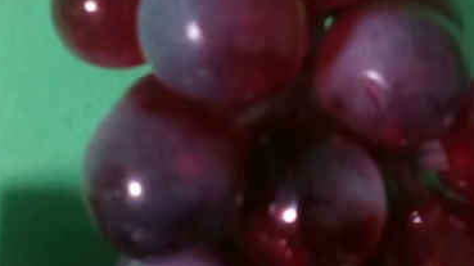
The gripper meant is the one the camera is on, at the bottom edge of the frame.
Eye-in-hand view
The grapes are located 5.2cm from the end effector's fingertips.
